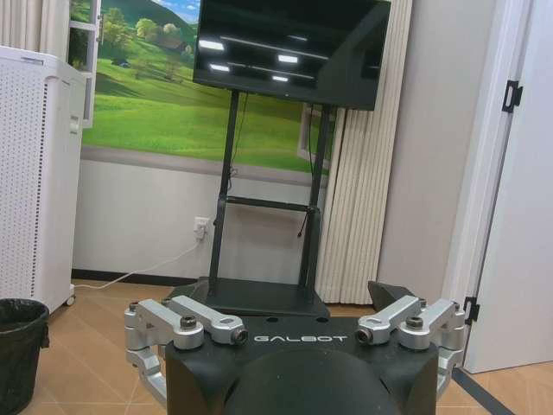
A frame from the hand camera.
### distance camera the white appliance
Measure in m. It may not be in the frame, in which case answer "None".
1.22

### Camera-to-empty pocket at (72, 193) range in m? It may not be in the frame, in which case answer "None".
None

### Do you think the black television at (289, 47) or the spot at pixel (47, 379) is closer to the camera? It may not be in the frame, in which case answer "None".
spot at pixel (47, 379)

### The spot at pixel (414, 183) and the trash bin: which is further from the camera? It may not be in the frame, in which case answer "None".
spot at pixel (414, 183)

